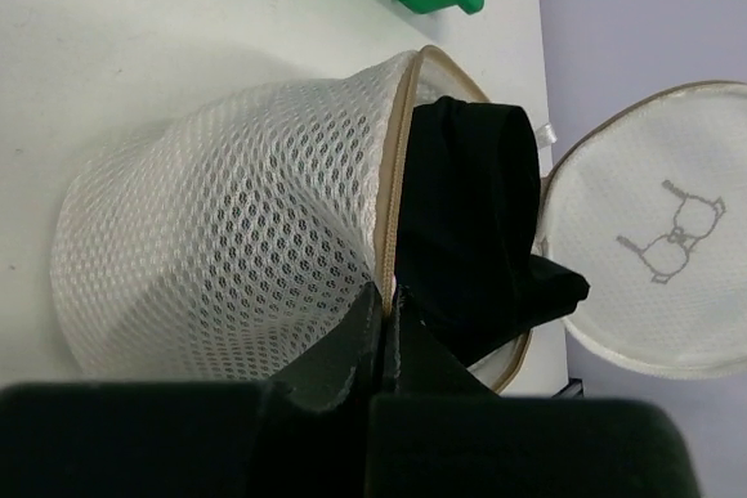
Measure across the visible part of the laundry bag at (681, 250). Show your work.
Physical size ≈ 16.0 cm
Edge pixels: (681, 86), (681, 377)
Size in the image = 377 − 86 = 291 px
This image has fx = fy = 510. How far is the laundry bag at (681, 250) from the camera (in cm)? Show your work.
Depth = focal length × physical size / size in the image = 510 × 16.0 / 291 = 28.0 cm
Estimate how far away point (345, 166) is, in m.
0.13
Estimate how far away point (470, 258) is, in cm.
18.6
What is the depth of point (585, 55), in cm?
79.9
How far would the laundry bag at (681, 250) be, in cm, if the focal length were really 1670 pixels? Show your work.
Depth = focal length × physical size / size in the image = 1670 × 16.0 / 291 = 91.8 cm
